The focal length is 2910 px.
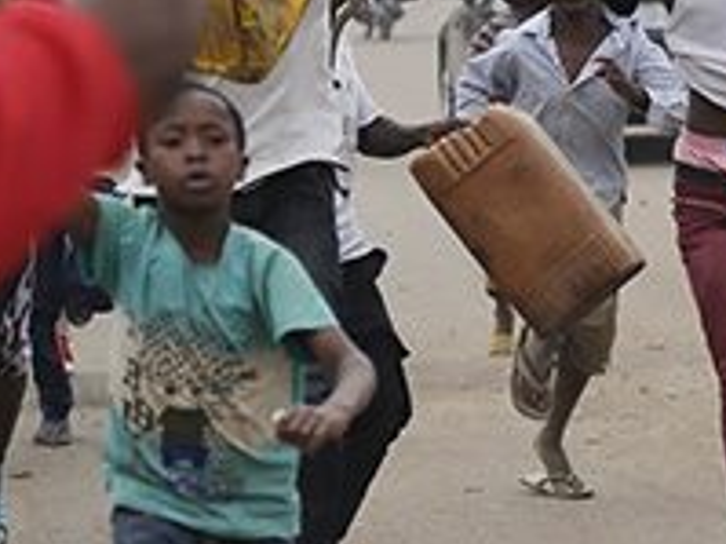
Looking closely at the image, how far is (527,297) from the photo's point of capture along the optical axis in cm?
643

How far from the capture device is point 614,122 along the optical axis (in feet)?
31.2

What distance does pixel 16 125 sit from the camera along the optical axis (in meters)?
1.67

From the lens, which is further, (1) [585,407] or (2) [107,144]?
(1) [585,407]

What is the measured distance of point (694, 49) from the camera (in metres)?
6.87

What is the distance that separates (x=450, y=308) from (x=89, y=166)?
1126cm

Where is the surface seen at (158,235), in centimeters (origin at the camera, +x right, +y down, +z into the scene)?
(-37, -6, 522)

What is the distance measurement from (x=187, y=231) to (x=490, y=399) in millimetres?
5430

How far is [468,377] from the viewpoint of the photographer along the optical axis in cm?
1105

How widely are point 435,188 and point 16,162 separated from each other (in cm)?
481

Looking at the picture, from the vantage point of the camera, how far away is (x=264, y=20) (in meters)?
5.71

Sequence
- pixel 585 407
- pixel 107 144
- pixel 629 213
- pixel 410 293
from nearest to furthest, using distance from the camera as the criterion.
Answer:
pixel 107 144 → pixel 585 407 → pixel 410 293 → pixel 629 213

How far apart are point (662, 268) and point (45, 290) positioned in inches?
216

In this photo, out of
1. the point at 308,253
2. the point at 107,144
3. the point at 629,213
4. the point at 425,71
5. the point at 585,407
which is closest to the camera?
the point at 107,144

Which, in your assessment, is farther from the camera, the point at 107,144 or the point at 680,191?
the point at 680,191

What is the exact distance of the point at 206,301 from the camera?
5.13m

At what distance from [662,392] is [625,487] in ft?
5.65

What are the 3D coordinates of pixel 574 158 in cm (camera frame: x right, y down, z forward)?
(68, -37, 957)

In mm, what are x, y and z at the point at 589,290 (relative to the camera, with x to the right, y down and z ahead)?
(488, 39, 6410)

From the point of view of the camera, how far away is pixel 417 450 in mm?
9531

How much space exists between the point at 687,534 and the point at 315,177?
7.30ft

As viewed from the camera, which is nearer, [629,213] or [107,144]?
[107,144]

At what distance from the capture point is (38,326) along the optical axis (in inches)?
373
